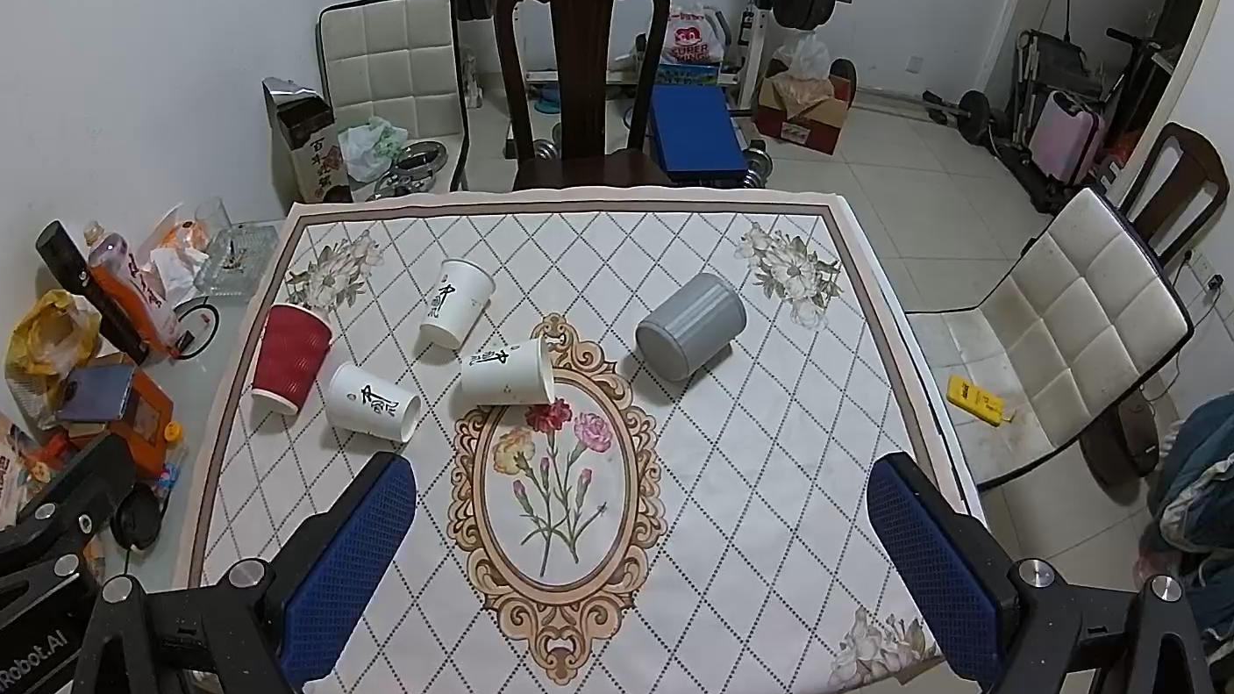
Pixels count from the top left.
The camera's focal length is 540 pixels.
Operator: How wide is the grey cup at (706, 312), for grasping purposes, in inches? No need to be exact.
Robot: A gripper closing on the grey cup at (706, 312) needs an opening of about 3 in.
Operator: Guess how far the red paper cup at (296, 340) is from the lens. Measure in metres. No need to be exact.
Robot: From the lens, the red paper cup at (296, 340) is about 0.52 m away.
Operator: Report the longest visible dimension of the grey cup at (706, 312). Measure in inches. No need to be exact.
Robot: In real life, the grey cup at (706, 312) is about 5 in long.
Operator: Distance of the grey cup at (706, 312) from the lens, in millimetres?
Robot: The grey cup at (706, 312) is at a depth of 570 mm.
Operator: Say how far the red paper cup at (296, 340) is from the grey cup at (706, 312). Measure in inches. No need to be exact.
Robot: Taking depth into account, the red paper cup at (296, 340) and the grey cup at (706, 312) are 18 in apart.
